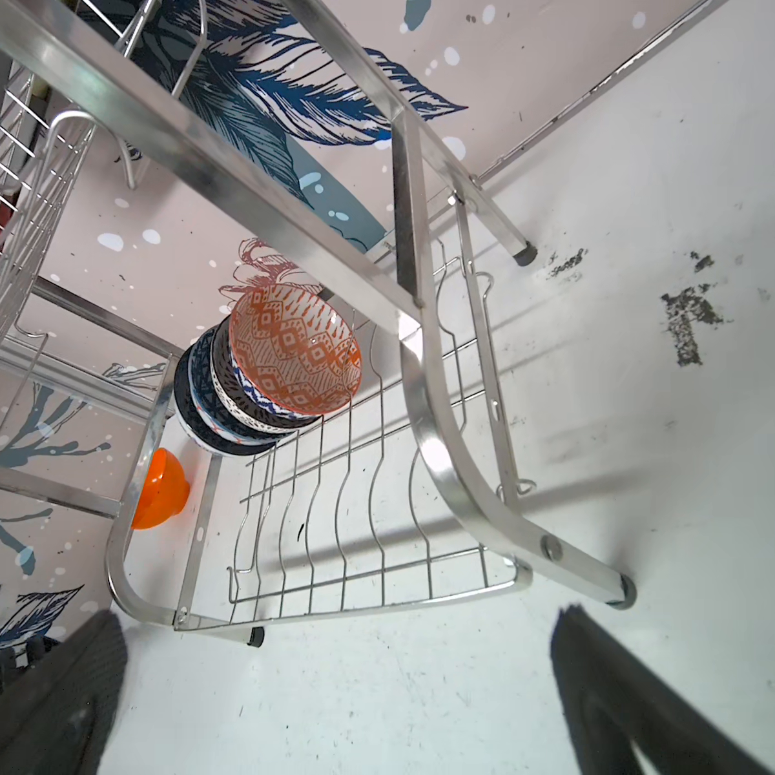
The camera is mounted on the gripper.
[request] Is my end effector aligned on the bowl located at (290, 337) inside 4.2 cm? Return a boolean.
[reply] False
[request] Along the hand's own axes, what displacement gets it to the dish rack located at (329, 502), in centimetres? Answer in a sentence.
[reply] It's 0.4 cm left, 18.9 cm down and 25.3 cm forward in the gripper's frame.
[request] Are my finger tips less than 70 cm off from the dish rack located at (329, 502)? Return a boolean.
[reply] True
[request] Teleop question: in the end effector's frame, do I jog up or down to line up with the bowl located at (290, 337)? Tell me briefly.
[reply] Shift down.
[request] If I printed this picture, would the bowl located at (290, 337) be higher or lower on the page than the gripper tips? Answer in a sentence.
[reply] The bowl located at (290, 337) is higher in the picture.
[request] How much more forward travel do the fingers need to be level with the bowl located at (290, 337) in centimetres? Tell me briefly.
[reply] Approximately 31.5 cm.
